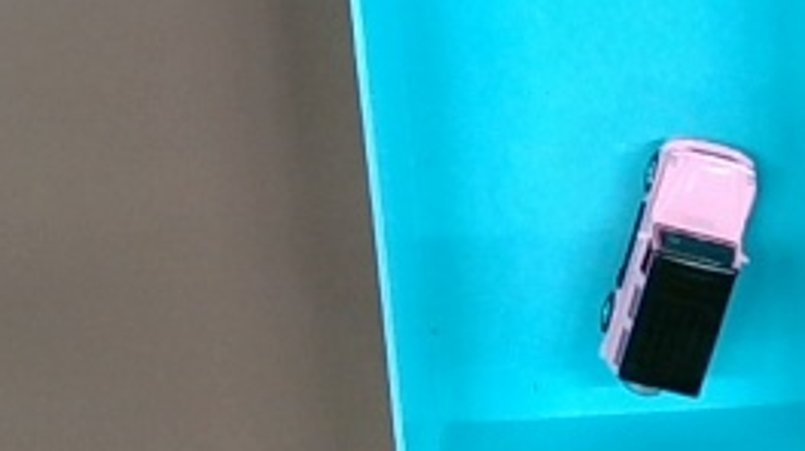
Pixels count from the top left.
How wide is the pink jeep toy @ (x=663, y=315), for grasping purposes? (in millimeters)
Looks like 52mm.
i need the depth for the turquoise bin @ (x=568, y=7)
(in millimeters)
It's about 599mm away.
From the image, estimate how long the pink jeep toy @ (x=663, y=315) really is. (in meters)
Roughly 0.126m at its longest.
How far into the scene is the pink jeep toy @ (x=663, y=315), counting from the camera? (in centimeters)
About 57.1cm from the camera.
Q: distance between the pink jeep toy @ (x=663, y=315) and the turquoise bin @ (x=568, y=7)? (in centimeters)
My estimate is 15.9cm.
